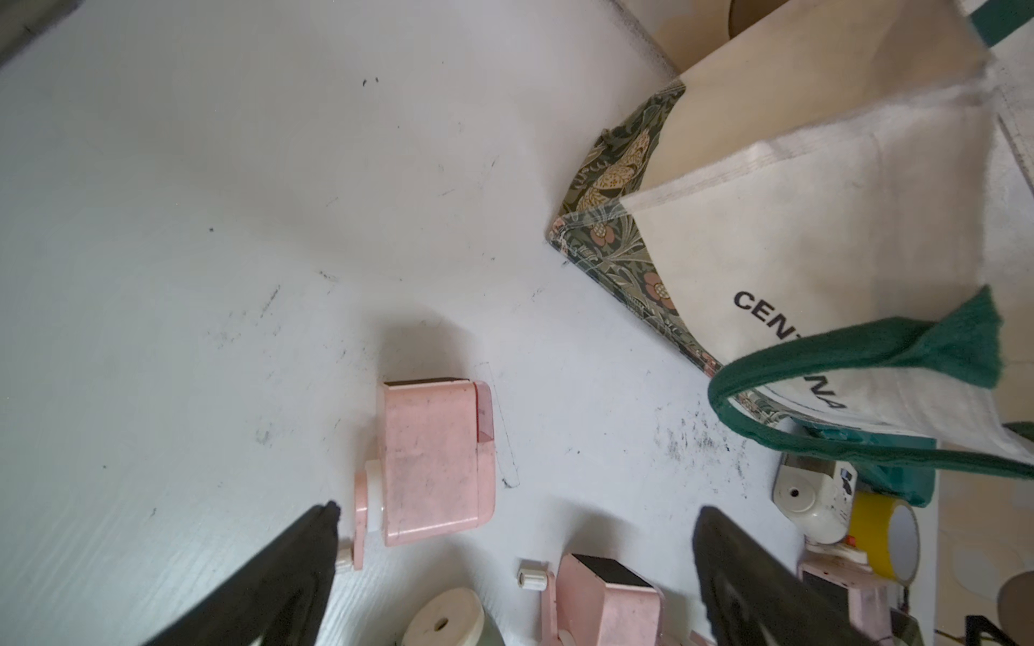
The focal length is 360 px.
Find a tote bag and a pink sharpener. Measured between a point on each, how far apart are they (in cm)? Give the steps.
Tote bag: pixel (810, 251), depth ≈ 16.8 cm
Pink sharpener: pixel (437, 463), depth ≈ 19.2 cm
Offset across the image ≈ 20.6 cm
Depth offset = 19.2 − 16.8 = 2.4 cm
Total distance = √(offset across the image² + depth offset²) = √(20.6² + 2.4²) = 20.7 cm
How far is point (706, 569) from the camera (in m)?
0.09
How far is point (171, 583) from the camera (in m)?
0.18
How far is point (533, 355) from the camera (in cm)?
28.6
